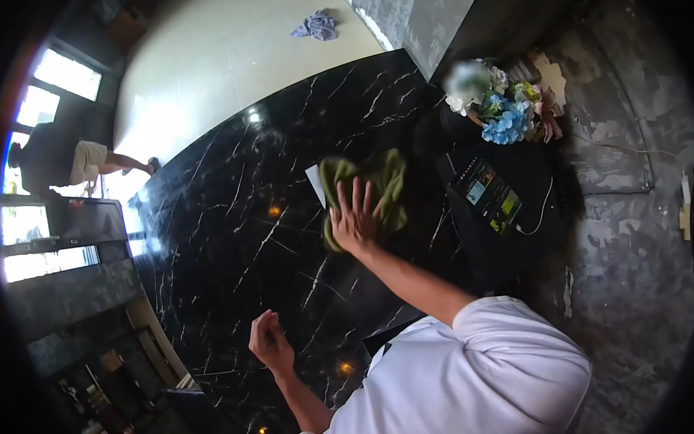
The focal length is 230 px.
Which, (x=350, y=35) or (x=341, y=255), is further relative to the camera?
(x=350, y=35)

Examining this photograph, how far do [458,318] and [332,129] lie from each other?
0.53 m

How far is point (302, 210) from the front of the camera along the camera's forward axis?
59.5cm

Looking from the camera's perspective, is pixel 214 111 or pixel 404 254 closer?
pixel 404 254

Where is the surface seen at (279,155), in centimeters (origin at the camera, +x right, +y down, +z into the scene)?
(-18.6, -17.0, 60.1)

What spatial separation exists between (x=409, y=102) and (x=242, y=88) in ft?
4.99

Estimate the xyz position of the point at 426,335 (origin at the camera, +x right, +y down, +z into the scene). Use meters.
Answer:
(0.164, 0.249, 0.418)

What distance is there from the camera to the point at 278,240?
60.2 cm

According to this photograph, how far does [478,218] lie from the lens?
18.65 inches

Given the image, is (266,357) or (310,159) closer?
(266,357)

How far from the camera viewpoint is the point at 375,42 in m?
1.49

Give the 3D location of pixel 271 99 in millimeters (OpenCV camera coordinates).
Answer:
(-230, -354, 609)

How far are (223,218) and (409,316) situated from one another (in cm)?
60.4

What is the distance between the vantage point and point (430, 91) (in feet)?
1.92

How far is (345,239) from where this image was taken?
21.41 inches

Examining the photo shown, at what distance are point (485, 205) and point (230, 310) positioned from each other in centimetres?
77.2

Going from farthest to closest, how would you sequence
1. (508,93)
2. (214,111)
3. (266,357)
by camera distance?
(214,111)
(508,93)
(266,357)

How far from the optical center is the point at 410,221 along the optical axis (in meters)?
0.58

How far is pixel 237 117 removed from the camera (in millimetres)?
611

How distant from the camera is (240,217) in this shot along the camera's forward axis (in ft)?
2.00

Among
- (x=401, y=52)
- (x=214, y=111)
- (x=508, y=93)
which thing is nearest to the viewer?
(x=508, y=93)

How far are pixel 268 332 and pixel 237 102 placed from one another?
1672 millimetres

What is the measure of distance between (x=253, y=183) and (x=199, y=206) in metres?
0.21
